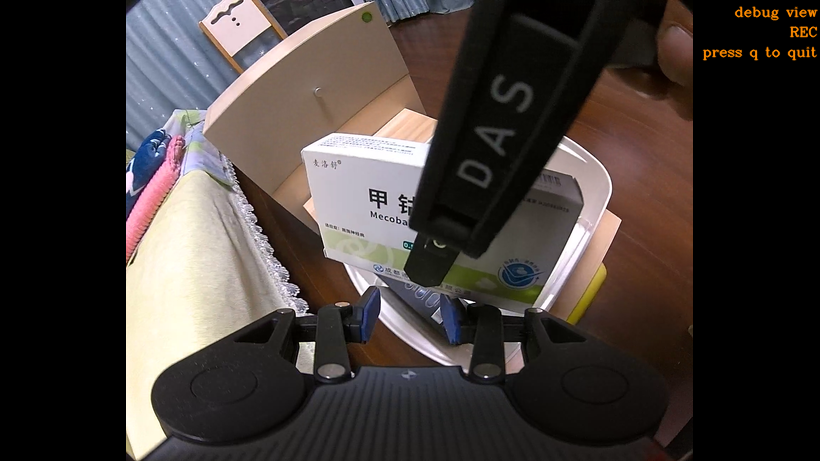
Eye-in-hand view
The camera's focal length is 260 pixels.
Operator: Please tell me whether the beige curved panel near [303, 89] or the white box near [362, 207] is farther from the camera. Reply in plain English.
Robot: Comparing how far the beige curved panel near [303, 89] and the white box near [362, 207] are from the camera, the farther is the beige curved panel.
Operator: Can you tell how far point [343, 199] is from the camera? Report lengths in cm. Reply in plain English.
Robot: Point [343, 199] appears at a camera distance of 11 centimetres.
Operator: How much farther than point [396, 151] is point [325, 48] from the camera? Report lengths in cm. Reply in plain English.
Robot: Depth-wise, point [325, 48] exceeds point [396, 151] by 29 centimetres.
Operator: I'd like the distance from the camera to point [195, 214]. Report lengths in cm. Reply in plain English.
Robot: In this image, the depth of point [195, 214] is roughly 39 centimetres.
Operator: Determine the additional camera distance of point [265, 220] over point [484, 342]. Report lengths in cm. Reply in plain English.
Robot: From the camera, point [265, 220] is more distant than point [484, 342] by 83 centimetres.
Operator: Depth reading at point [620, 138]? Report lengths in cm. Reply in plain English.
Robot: The depth of point [620, 138] is 75 centimetres.
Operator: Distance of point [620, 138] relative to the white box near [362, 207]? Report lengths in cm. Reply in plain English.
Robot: The white box near [362, 207] and point [620, 138] sit about 109 centimetres from each other.
